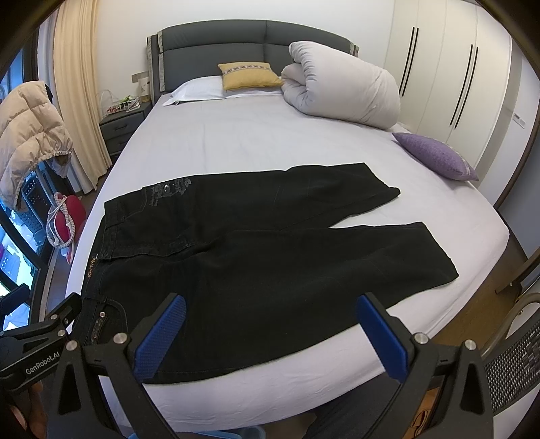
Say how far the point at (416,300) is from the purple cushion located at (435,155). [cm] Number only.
69.2
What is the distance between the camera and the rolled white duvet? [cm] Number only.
76.8
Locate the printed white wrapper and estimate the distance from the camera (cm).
printed white wrapper not visible
